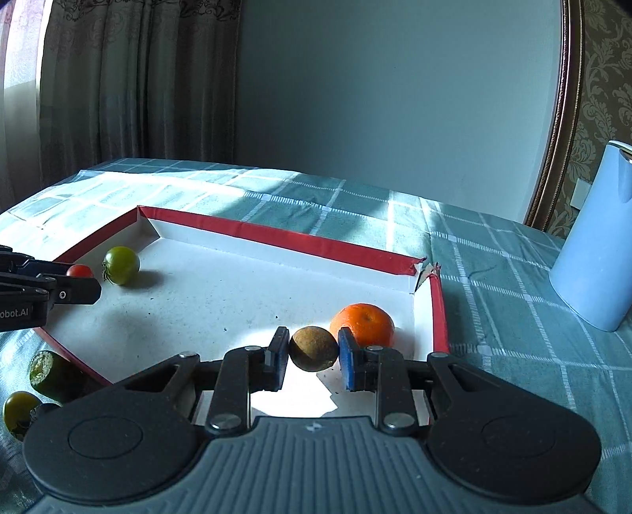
depth at the red tomato at <79, 271> (inches) = 6
the orange at <363, 324>/the brown round fruit at <313, 348> closer to camera = brown round fruit
the green tomato at <121, 263> camera distance (inches) = 9
distance from camera to the point at <187, 104> (inches) = 39
the red tomato at <79, 271> distance from the orange at <363, 324> (inches) = 8
sensor-to-point at <347, 56> distance (inches) = 34
more distant: the point at <509, 338> or the point at <197, 193> = point at <197, 193>
